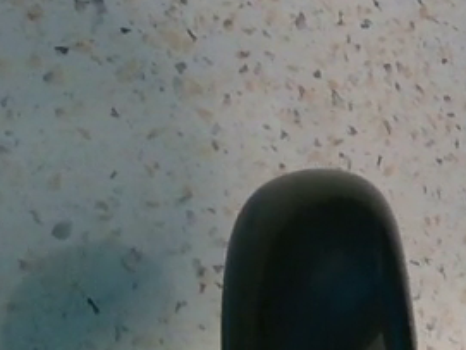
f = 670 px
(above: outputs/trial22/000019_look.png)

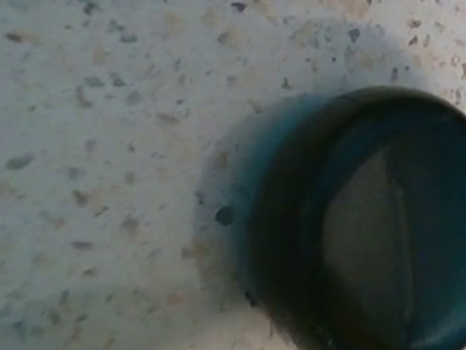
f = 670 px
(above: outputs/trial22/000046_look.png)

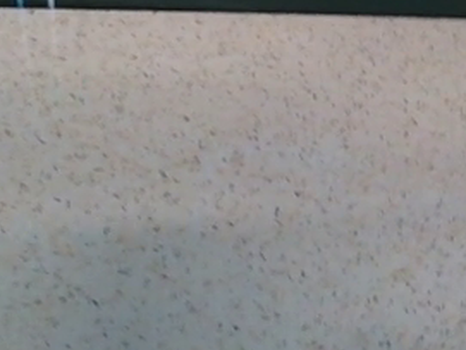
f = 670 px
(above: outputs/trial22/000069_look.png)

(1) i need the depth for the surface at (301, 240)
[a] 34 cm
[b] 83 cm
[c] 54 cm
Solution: [a]
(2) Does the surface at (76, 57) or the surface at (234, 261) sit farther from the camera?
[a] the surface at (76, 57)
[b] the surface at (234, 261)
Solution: [a]
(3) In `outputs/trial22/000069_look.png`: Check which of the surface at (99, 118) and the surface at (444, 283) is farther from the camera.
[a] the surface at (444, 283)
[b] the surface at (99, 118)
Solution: [b]
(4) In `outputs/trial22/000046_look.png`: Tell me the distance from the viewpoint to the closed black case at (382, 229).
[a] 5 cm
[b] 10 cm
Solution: [b]
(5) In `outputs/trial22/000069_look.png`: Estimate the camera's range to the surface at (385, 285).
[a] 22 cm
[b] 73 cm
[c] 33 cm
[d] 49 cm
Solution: [c]
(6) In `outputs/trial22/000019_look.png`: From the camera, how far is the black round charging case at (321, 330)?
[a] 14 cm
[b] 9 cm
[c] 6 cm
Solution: [c]
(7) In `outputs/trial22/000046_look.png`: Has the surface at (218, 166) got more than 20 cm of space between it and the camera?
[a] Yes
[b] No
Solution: [b]
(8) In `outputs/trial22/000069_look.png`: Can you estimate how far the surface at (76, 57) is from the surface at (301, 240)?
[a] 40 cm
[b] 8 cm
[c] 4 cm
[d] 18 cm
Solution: [d]
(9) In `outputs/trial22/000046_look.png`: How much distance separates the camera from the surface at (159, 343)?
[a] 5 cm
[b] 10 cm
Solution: [b]
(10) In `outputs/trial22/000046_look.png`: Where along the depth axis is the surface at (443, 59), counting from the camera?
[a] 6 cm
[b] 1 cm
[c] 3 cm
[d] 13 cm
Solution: [d]
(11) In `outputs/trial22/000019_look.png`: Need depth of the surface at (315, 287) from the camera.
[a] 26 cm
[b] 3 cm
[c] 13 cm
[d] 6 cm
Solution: [d]
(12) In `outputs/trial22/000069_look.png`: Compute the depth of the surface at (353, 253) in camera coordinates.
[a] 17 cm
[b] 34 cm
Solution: [b]
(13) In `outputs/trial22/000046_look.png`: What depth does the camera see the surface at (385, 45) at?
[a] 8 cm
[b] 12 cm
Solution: [b]
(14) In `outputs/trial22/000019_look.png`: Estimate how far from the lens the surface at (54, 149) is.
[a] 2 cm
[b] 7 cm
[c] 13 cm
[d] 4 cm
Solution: [c]
